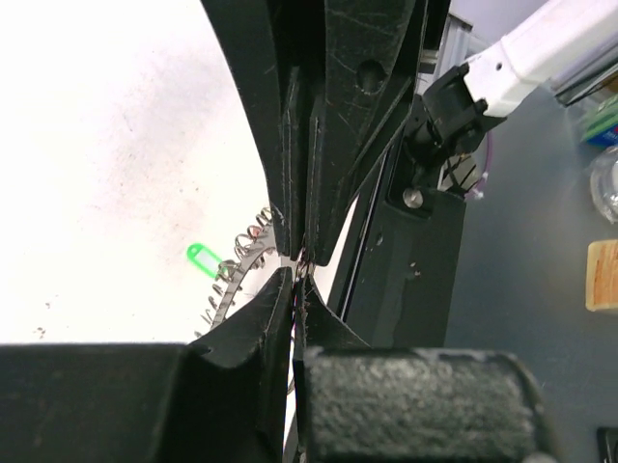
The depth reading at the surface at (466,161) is 22.6 in.
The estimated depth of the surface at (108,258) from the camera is 15.7 in.
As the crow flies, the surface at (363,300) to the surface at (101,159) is 13.6 in.
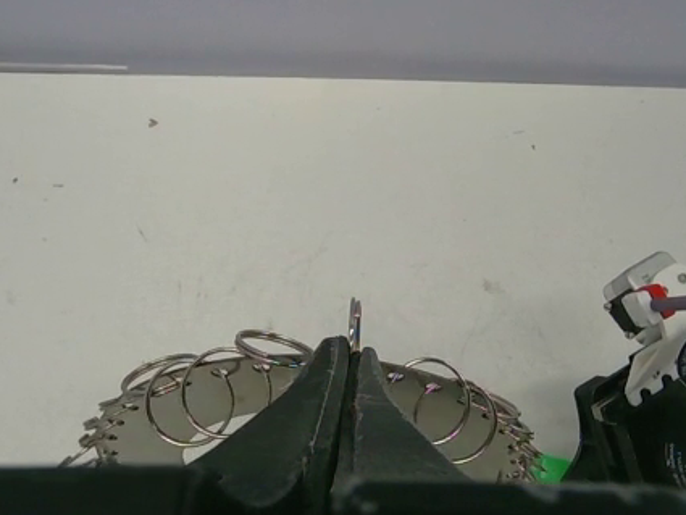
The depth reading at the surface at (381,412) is 3.9 in.
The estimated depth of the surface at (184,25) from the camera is 24.0 in.
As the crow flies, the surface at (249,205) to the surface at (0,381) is 9.3 in.
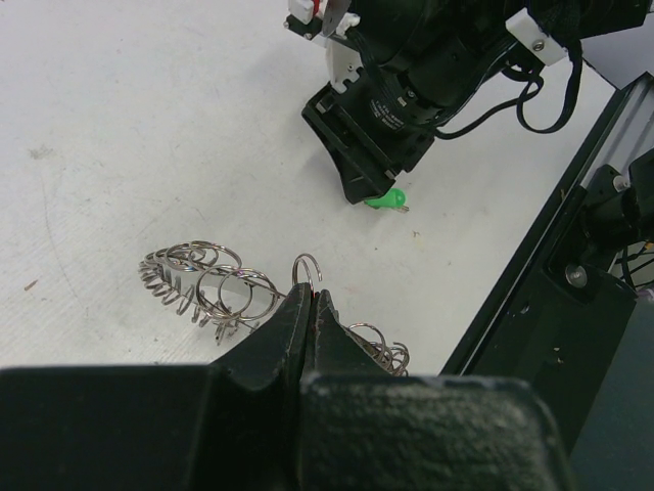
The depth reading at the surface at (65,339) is 13.6 in.
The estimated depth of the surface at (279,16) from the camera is 19.5 in.
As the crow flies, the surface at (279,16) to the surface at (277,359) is 20.5 in.
